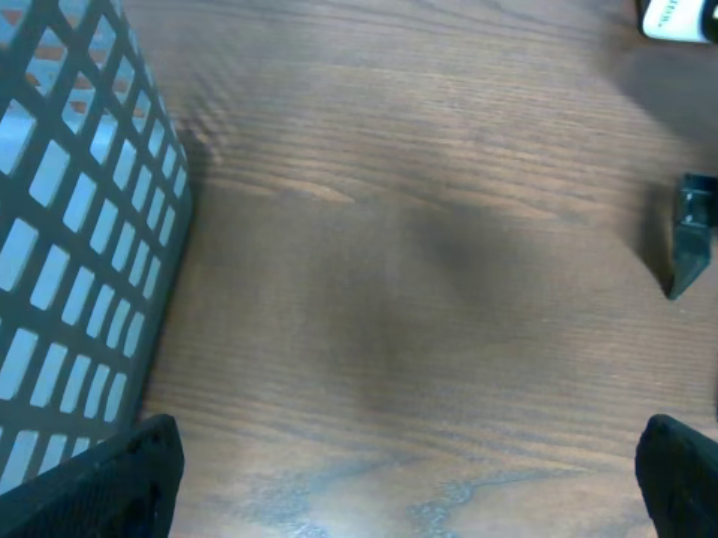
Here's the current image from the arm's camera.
camera-to-spot at (614, 193) distance (millimeters):
366
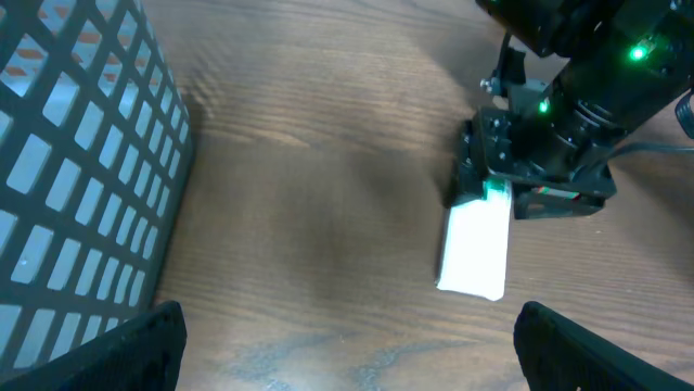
camera-to-spot at (299, 121) distance (millimeters):
387
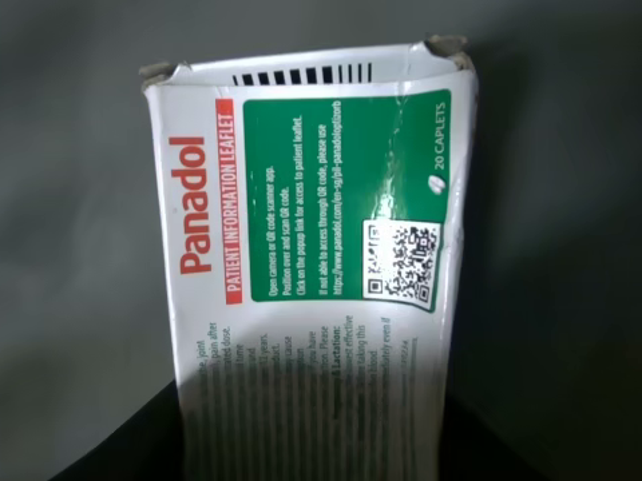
camera-to-spot at (269, 247) distance (millimeters):
69
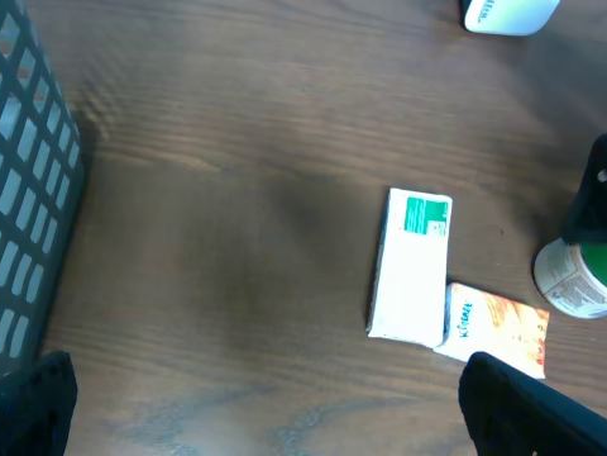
camera-to-spot at (82, 52) distance (millimeters):
411
